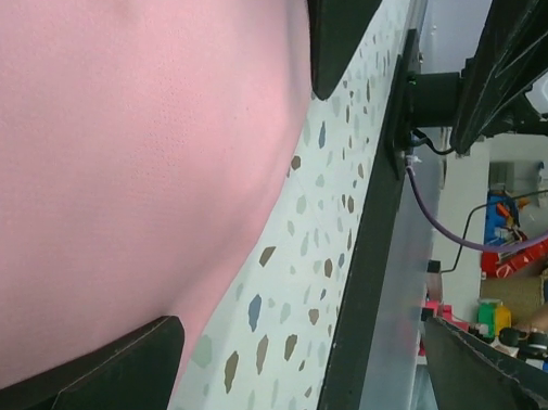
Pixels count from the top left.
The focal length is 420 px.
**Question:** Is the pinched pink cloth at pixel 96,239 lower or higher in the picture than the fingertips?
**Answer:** higher

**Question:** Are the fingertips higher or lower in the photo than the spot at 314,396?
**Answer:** higher

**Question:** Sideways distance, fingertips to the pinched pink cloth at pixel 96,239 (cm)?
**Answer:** left: 5 cm

